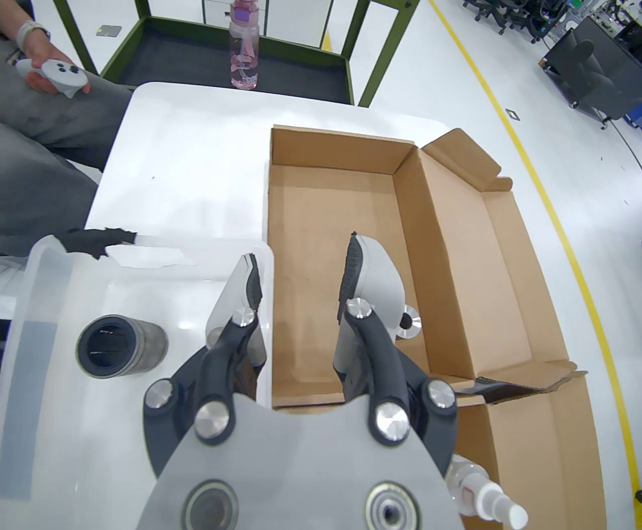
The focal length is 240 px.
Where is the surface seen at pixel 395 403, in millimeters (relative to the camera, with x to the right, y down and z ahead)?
(22, 39, 61)

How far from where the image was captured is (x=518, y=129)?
5.605 feet

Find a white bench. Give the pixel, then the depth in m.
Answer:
[190,151], 0.351 m

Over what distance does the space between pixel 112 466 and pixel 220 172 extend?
357 millimetres

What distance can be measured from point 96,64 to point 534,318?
1.993 meters

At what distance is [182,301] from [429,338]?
30.5 centimetres

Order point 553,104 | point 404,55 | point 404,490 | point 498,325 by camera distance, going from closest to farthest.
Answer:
point 404,490 < point 498,325 < point 404,55 < point 553,104

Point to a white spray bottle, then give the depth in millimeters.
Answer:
(476, 495), 155 millimeters

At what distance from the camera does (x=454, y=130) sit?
321mm

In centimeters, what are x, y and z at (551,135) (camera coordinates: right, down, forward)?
(201.6, -100.9, 180.3)

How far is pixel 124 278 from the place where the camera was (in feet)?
0.890

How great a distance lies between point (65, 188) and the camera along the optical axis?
15.02 inches

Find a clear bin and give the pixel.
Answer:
(21, 322)

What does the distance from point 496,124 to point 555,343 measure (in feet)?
6.548

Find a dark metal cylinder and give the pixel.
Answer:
[124, 347]

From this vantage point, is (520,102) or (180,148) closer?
(180,148)

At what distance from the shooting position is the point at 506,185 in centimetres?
42.5

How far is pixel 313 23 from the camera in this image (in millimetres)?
1369

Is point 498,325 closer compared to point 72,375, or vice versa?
point 72,375

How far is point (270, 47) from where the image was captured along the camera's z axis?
72.0 cm

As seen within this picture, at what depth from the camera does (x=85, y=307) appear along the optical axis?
0.255 m
